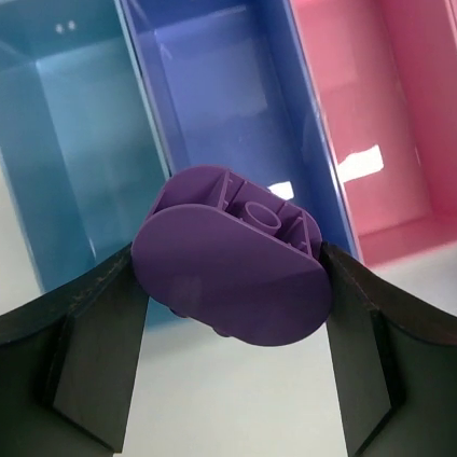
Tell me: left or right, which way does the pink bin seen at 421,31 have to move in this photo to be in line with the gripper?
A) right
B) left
B
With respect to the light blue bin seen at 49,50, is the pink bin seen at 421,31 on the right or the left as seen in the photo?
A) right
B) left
A
